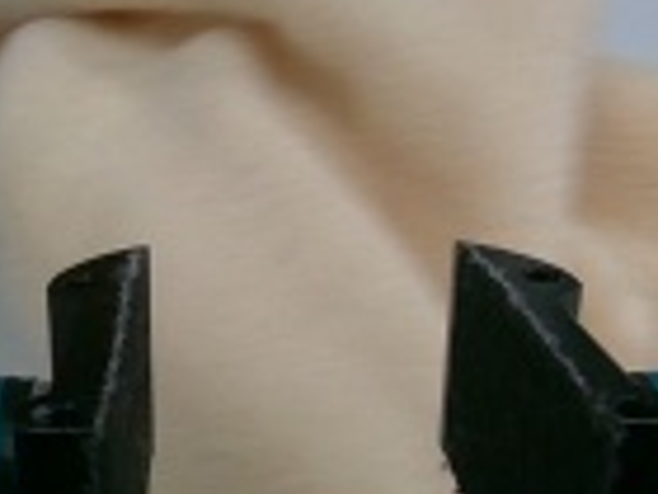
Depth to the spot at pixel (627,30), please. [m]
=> 0.405 m
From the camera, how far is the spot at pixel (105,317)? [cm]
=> 8.8 cm
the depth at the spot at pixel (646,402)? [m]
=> 0.074 m
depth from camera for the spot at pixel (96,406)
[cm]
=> 7.6 cm
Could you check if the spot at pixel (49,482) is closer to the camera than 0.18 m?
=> yes
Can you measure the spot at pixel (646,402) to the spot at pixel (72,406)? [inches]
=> 1.6 in
